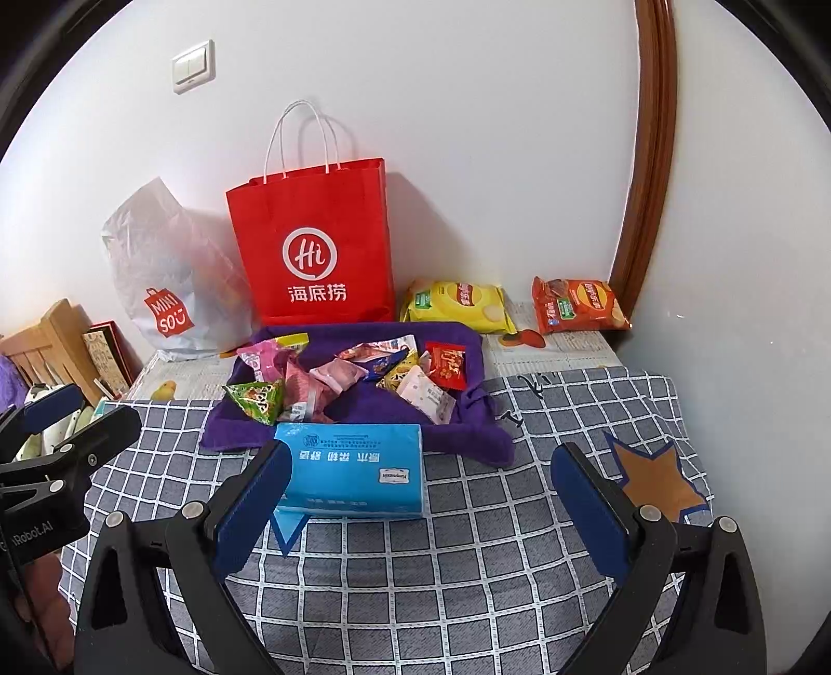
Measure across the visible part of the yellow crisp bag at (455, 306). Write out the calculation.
Actual size ≈ 16.7 cm
Edges: (406, 302), (505, 310)
Size in pixels = √((505 − 406)² + (310 − 302)²) = 99 px
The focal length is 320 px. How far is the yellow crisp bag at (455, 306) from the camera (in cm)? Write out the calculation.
Distance from the camera = focal length × actual size / size in pixels = 320 × 16.7 / 99 = 54.0 cm
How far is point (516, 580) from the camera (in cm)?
22.9
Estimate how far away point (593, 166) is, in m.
0.439
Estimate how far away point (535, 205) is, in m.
0.493
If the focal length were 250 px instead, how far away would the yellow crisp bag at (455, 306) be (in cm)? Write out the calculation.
Distance from the camera = focal length × actual size / size in pixels = 250 × 16.7 / 99 = 42.2 cm
